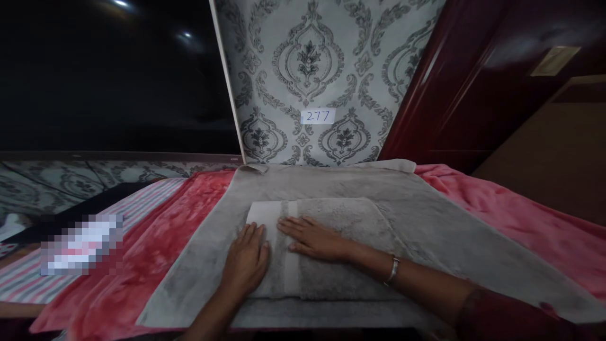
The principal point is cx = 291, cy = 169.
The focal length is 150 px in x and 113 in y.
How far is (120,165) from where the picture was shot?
2.274 ft

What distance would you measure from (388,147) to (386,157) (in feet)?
0.19

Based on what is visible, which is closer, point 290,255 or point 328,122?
point 290,255

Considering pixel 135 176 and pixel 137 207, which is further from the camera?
pixel 135 176

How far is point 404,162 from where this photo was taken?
659mm

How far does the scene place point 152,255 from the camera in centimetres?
34.1

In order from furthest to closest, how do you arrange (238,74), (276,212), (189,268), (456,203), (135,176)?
(135,176)
(456,203)
(238,74)
(276,212)
(189,268)

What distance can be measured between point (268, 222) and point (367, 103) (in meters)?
0.62

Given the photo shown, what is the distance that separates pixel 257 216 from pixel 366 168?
1.739 feet

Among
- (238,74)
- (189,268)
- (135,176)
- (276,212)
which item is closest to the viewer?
(189,268)

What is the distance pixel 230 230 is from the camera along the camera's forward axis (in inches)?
15.62

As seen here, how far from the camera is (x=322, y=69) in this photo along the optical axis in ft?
1.59

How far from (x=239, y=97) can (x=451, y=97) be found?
73.2 centimetres

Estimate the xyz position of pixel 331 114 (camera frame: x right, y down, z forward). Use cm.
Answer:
(15.1, -27.7, 57.4)

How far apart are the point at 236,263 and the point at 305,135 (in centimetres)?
56.0

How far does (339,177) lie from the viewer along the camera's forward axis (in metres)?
0.65

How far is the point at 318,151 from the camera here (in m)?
0.67

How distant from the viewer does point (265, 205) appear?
0.47 metres

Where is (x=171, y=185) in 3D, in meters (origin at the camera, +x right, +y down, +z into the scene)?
(-0.504, 0.082, 0.637)

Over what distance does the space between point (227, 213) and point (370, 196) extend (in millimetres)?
486

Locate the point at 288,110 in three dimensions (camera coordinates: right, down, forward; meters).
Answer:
(-0.012, -0.291, 0.558)

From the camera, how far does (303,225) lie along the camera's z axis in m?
0.38
